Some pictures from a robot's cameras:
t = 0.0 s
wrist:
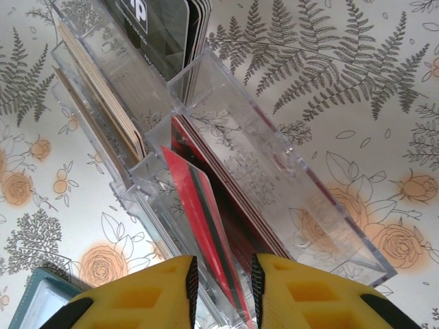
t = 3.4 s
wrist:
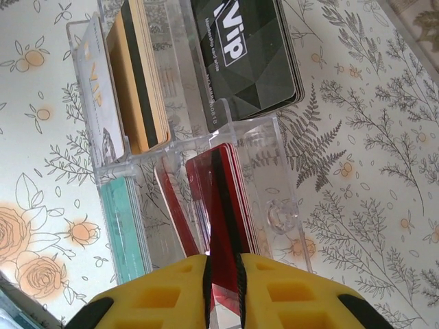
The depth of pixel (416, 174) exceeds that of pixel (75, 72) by 59 mm.
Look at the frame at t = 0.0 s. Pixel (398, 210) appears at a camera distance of 170 mm.
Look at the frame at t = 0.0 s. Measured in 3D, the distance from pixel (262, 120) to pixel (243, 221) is 111 mm.
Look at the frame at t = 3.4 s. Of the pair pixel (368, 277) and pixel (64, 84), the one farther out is pixel (368, 277).
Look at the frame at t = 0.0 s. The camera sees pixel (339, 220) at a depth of 175 mm.
